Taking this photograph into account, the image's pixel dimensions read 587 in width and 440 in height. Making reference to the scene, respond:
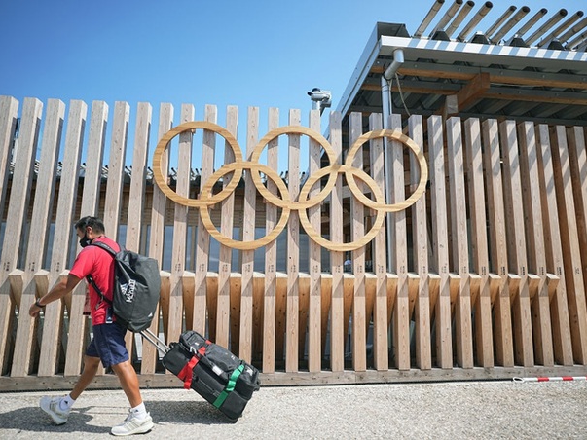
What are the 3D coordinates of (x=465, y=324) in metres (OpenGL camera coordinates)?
(2.35, -1.43, -5.56)

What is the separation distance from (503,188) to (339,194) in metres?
2.67

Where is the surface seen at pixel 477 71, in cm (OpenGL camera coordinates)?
(305, 246, -678)

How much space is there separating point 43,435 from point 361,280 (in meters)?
3.74

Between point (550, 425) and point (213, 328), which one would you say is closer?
point (550, 425)

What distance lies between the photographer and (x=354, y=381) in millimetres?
5189

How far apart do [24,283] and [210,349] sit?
8.50ft

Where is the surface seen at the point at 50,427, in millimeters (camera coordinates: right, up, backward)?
(-2183, -1864, -3619)

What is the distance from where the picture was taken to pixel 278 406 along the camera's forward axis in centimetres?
433

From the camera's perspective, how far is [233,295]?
5210 millimetres

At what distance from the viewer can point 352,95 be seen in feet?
25.1

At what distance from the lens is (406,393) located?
4855 millimetres

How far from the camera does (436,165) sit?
19.3 feet

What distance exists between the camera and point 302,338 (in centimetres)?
562

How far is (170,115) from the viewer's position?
17.8 ft

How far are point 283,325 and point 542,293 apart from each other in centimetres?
374

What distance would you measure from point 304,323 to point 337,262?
0.95m

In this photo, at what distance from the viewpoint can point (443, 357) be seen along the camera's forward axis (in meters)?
5.44

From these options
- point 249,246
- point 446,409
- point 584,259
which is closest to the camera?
point 446,409

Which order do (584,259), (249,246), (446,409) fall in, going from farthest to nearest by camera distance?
1. (584,259)
2. (249,246)
3. (446,409)

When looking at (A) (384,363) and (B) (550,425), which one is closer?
(B) (550,425)

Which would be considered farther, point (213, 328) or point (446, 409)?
point (213, 328)

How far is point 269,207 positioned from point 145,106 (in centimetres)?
213
